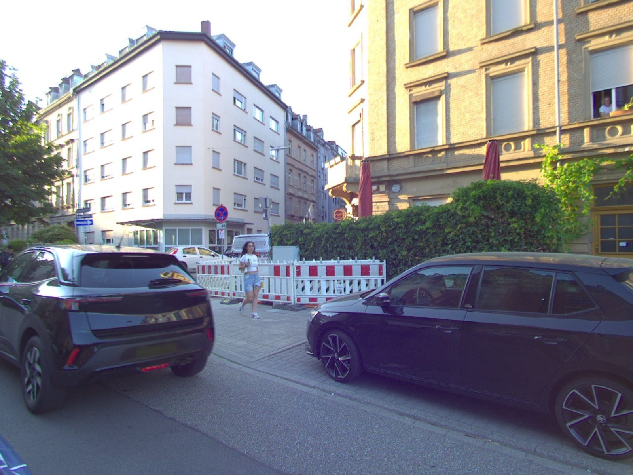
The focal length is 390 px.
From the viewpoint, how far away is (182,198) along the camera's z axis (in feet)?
93.5

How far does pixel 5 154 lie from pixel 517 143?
2297 cm

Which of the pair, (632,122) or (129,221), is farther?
(129,221)

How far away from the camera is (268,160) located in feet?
129

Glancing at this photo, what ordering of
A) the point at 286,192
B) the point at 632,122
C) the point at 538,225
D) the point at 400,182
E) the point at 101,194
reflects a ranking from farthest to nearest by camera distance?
1. the point at 286,192
2. the point at 101,194
3. the point at 400,182
4. the point at 632,122
5. the point at 538,225

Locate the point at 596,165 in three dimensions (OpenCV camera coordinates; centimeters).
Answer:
(853, -213, 1244)

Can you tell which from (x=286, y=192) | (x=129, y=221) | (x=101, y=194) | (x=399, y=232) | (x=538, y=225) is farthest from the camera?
(x=286, y=192)

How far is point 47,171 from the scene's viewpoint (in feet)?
66.6

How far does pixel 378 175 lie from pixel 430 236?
8854 mm

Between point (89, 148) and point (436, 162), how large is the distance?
112 ft

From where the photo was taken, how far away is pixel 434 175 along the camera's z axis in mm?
15648

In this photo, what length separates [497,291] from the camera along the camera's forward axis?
3575 millimetres

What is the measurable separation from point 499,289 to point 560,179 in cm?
1131

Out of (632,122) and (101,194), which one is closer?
(632,122)

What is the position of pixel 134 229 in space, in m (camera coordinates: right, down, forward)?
(-14.23, -0.61, 30.28)

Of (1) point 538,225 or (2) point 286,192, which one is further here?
(2) point 286,192

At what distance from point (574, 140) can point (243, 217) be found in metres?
25.7

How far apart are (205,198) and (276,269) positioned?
20.7 metres

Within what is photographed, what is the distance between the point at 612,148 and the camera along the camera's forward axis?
12144mm

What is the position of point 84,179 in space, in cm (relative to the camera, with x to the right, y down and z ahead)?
(-2216, -542, 3665)

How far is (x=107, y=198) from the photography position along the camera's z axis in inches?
1328

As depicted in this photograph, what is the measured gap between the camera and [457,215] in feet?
26.5

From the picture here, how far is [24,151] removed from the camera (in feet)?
68.3
